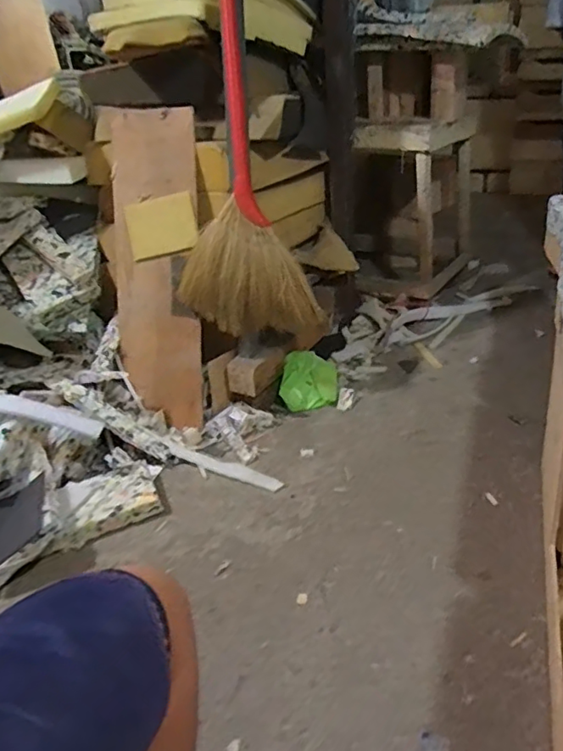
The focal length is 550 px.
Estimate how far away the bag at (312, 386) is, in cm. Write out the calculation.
Edge pixels: (306, 350), (306, 413)
Physical size: about 18.1 cm
Size in pixels = 413 - 350 = 63 px
Depth = focal length * physical size / size in pixels = 550 * 18.1 / 63 = 158.0 cm
